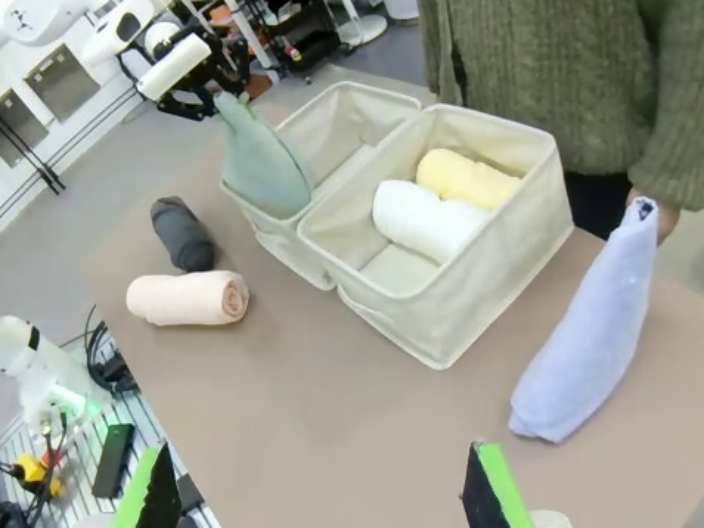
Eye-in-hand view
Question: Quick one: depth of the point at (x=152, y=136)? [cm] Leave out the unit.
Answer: 360.9

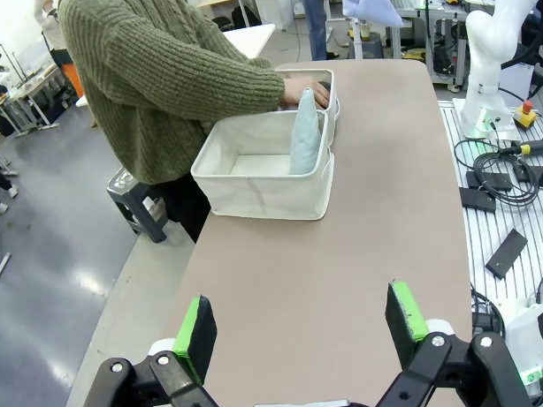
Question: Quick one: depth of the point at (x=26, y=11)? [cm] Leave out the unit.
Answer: 328.8

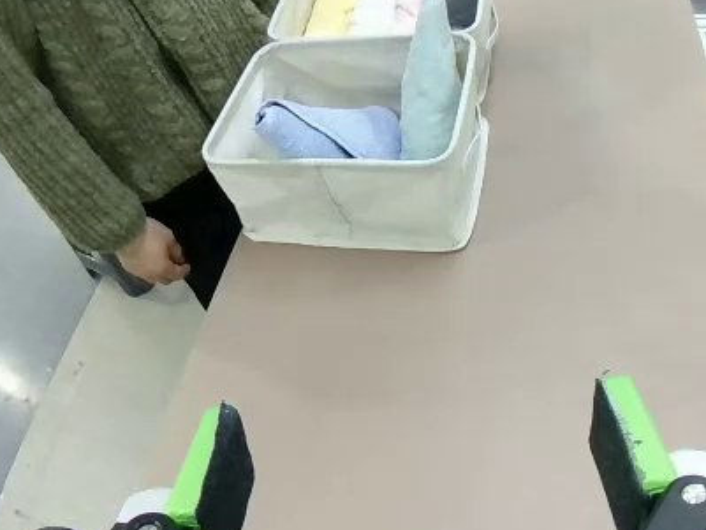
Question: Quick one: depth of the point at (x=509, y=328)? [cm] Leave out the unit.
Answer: 62.8

